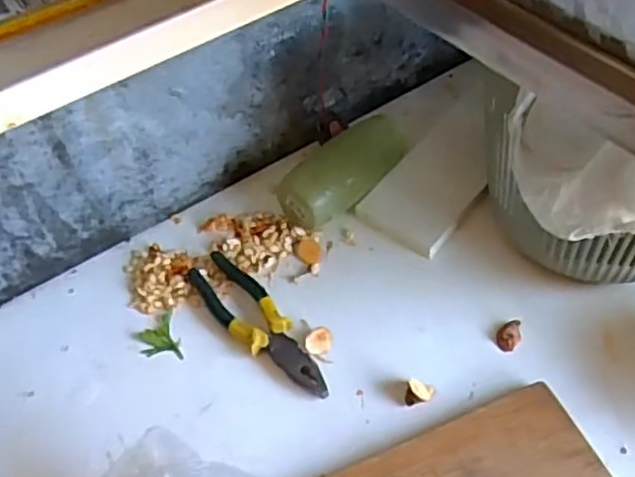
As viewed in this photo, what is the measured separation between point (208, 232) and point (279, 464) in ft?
0.923

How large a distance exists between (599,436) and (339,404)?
0.226 meters

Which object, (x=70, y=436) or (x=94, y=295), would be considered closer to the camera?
(x=70, y=436)

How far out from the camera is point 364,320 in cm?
69.4

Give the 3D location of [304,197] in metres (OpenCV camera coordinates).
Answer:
(-0.014, -0.044, 0.735)

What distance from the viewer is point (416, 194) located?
800 millimetres

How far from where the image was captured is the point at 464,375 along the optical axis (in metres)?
0.640

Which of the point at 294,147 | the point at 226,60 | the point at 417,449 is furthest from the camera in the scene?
the point at 294,147

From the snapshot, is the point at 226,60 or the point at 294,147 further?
the point at 294,147

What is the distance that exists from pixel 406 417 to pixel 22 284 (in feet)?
1.394

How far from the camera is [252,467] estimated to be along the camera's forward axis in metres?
0.604

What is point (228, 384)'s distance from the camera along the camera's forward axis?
657 mm

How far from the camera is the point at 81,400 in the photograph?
66.2 cm

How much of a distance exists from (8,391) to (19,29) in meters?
0.485

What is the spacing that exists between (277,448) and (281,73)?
38.8 cm

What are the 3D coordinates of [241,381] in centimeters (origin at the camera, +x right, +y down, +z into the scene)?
(-7.2, 13.5, 65.8)

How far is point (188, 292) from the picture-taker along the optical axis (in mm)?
721

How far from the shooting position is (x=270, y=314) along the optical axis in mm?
681

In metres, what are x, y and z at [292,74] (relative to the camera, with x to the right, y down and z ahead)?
(-0.028, -0.181, 0.762)

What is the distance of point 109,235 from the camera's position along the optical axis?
30.14 inches

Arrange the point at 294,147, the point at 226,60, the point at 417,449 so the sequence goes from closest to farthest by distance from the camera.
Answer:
1. the point at 417,449
2. the point at 226,60
3. the point at 294,147

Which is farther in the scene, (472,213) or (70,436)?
(472,213)

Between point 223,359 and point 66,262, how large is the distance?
0.716 ft
